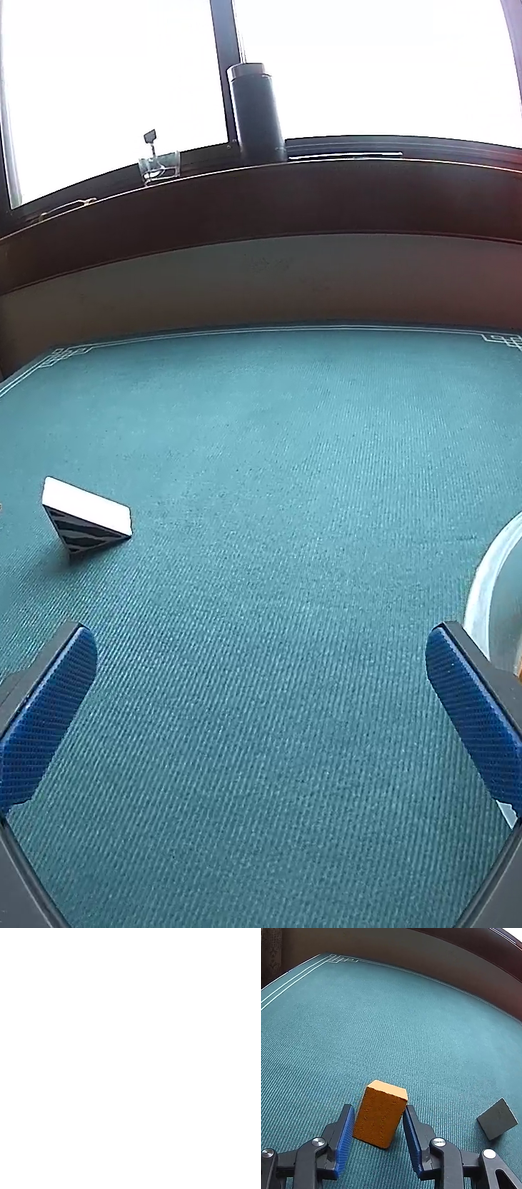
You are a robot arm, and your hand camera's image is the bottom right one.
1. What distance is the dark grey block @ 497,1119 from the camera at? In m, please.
0.127 m.
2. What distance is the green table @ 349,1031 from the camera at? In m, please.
0.197 m.
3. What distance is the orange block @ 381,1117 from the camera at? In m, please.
0.115 m.
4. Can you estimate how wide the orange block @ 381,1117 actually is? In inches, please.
1.2 in.
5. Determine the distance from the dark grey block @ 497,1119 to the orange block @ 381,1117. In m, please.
0.111 m.
